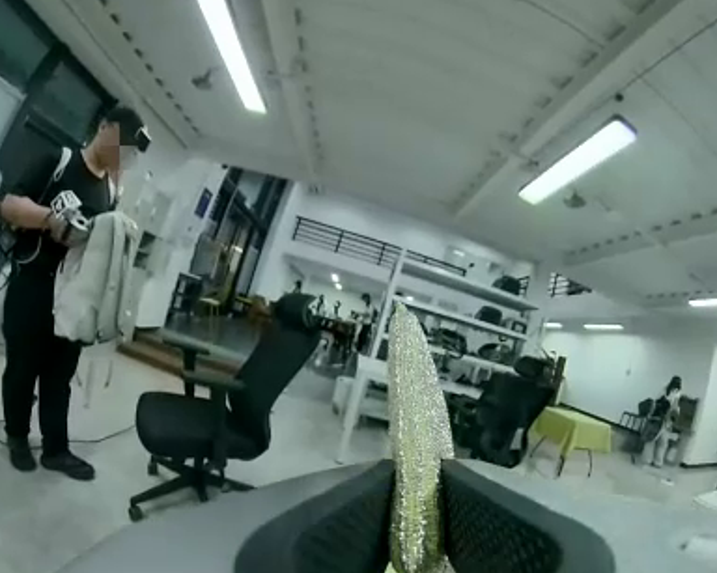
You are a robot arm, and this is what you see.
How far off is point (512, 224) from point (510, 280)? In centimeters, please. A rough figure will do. Roughly 90 centimeters.
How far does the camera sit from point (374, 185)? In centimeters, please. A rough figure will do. Roughly 376 centimeters.
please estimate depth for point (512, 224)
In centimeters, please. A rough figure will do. Roughly 349 centimeters.
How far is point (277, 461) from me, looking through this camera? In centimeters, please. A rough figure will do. Roughly 182 centimeters.
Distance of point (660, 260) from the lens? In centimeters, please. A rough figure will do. Roughly 241 centimeters.
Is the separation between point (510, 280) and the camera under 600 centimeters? Yes.
